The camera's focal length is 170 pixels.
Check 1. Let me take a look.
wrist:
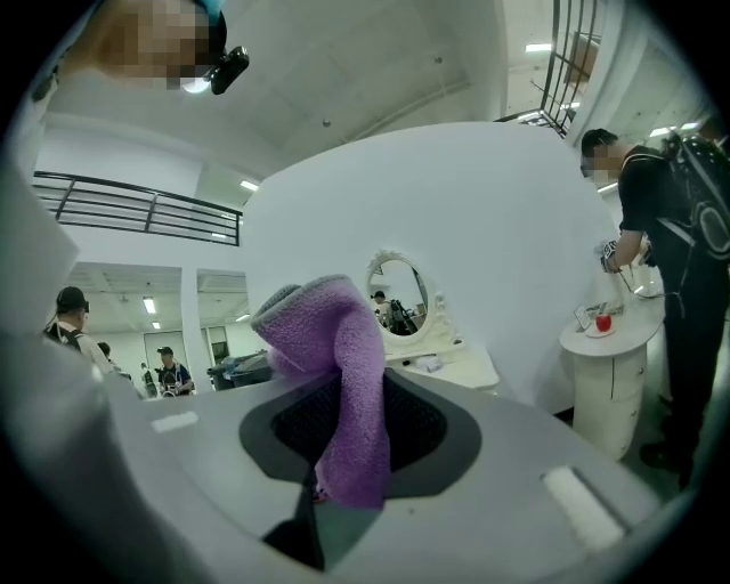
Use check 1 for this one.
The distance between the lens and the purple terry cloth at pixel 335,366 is 0.103m.
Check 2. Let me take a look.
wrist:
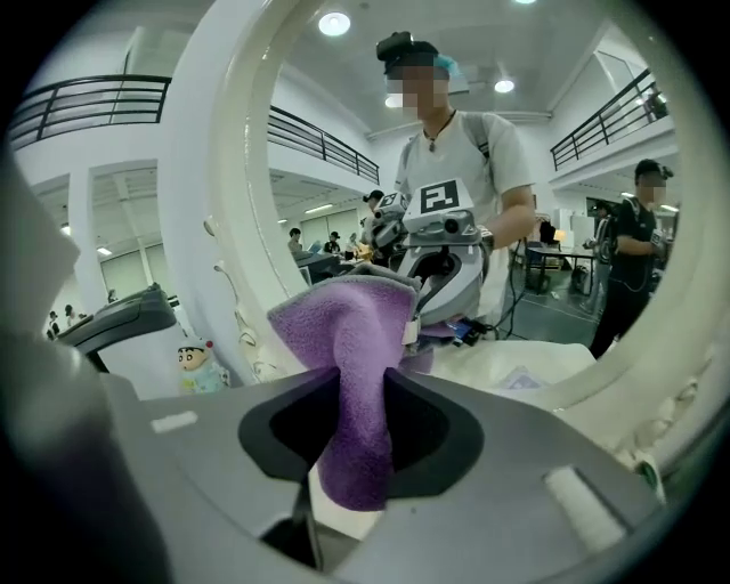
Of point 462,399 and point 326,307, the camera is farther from point 326,307.
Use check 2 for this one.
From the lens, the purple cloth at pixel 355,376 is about 0.095m away.
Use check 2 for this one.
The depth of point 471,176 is 0.380m.
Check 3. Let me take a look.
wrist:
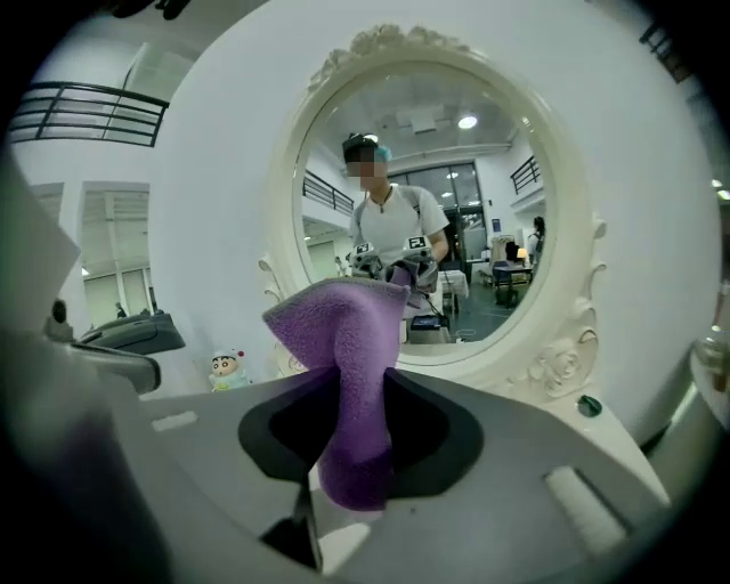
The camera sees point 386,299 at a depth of 0.114m.
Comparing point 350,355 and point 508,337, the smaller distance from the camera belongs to point 350,355.
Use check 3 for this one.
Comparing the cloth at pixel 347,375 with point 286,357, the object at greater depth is point 286,357.
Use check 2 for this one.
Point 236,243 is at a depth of 0.157m.
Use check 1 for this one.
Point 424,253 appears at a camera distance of 1.143m.
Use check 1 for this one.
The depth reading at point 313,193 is 1.732m.
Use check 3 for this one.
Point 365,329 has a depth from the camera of 0.100m.
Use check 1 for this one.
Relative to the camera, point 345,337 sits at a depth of 0.100m.
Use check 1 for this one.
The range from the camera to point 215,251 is 2.202m.
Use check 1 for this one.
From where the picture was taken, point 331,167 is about 1.623m away.
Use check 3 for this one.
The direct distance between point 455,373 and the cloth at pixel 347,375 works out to 0.255m.
